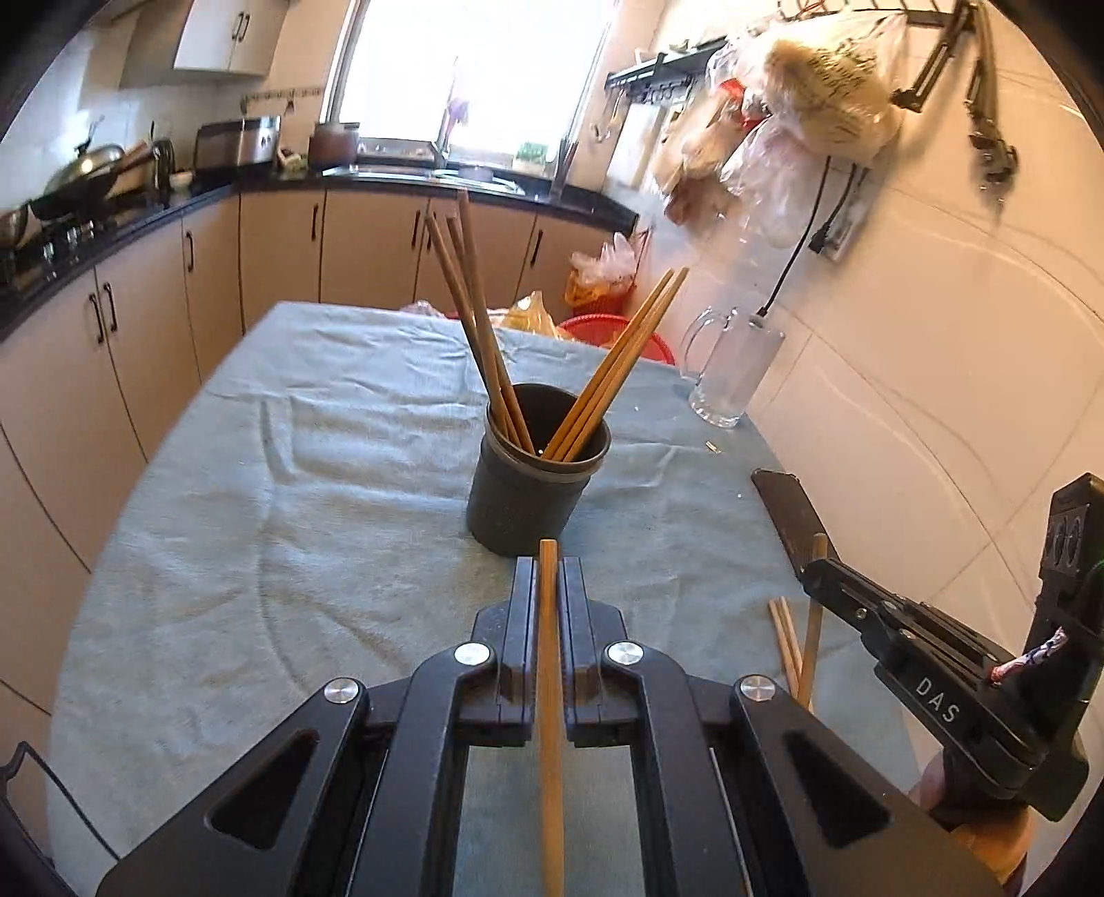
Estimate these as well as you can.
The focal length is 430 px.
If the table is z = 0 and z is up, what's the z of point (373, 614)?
0.0 cm.
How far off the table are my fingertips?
14.3 cm.
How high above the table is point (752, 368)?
9.2 cm.
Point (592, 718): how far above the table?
18.2 cm.
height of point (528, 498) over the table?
6.5 cm.
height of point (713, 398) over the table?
2.7 cm.
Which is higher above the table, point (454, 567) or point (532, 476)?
Point (532, 476).
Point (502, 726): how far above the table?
17.8 cm.
